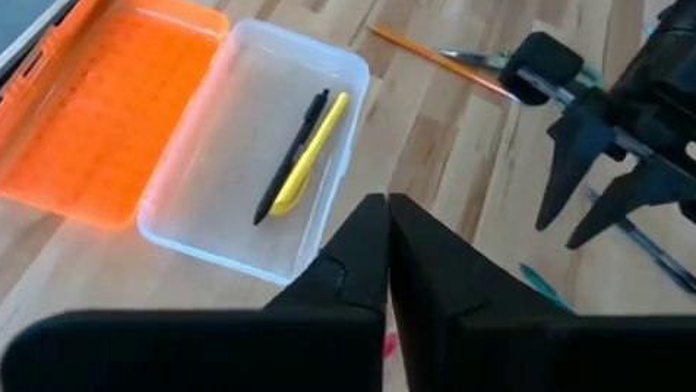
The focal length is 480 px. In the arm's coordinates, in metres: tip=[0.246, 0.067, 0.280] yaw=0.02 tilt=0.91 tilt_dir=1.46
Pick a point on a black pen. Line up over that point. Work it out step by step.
Black pen: pixel (294, 152)
Going straight down, the gripper lands at: (301, 364)
Error right in the image ≈ -0.015 m
Error up in the image ≈ 0.170 m
Image right, in the arm's axes = (cos(yaw), sin(yaw)) = (cos(0.02), sin(0.02)) = (1.000, 0.020)
Image up, in the arm's axes = (-sin(yaw), cos(yaw)) = (-0.020, 1.000)
Move = error right * image right + error up * image up = -0.015 * (1.000, 0.020) + 0.170 * (-0.020, 1.000) = (-0.018, 0.170) m
Target = tip + move = (0.246, 0.067) + (-0.018, 0.170) = (0.228, 0.237) m
Distance to move = sqrt((-0.018)^2 + 0.170^2) = 0.171 m
Lined up before moving (within 0.02 m)? 0.171 >= 0.02, so no
